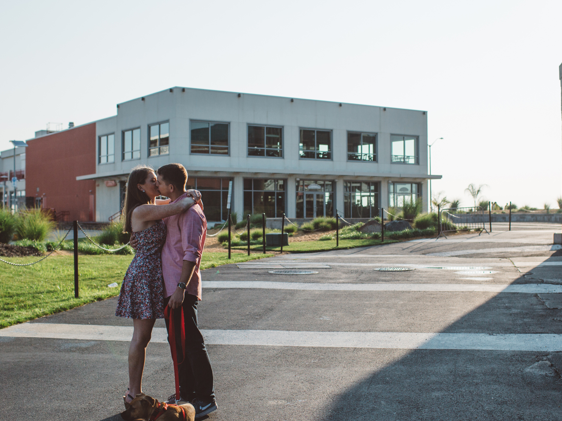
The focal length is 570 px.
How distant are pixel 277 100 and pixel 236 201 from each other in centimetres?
753

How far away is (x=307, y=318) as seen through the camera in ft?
25.0

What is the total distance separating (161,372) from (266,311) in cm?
300

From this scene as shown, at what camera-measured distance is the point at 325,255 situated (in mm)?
18665

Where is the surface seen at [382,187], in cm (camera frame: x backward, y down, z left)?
(-4234, -172, -766)

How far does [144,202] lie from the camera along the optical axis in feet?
14.4

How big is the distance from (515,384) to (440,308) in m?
3.51

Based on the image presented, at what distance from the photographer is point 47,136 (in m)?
53.6

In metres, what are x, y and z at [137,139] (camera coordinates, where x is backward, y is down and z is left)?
(-39.50, -4.94, 9.84)

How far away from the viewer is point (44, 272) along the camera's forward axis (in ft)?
37.6

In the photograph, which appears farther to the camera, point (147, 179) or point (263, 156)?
point (263, 156)

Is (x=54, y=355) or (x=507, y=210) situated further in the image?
(x=507, y=210)

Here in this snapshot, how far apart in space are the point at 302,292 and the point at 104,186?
36.2 m

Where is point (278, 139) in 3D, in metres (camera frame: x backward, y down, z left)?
(-39.14, -4.93, 0.13)

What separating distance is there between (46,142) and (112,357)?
52.2 m

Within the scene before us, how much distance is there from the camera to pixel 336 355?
575 cm

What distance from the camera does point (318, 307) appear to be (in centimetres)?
838

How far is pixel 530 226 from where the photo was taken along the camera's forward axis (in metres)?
33.8

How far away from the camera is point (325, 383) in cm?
485

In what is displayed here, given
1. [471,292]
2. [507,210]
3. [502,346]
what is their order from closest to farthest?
[502,346] < [471,292] < [507,210]

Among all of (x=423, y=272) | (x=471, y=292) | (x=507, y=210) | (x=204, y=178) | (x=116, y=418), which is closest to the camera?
(x=116, y=418)

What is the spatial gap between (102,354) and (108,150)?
3885 cm

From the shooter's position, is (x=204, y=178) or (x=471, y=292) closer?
(x=471, y=292)
